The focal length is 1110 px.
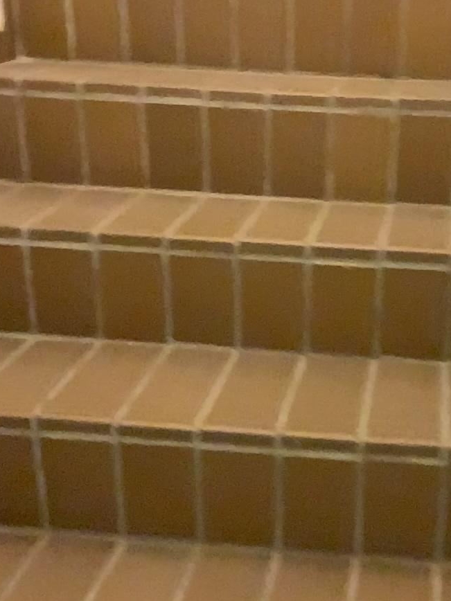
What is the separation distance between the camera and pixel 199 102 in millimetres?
1875

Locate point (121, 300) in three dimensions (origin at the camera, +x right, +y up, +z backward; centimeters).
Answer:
(-15, 0, -168)

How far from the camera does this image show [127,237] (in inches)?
66.3

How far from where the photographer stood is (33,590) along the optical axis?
140 centimetres

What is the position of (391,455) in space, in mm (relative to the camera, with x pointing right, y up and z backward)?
(207, -194, -1372)

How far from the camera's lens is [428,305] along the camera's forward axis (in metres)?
1.58

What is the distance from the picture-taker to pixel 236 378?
1.58 meters

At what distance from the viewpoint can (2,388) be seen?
5.09 feet

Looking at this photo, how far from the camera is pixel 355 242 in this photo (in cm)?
165

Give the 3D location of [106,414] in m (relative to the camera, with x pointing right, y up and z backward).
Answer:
(-0.15, -0.15, -1.47)

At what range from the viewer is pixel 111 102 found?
1884 millimetres

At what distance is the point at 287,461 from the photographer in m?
1.39
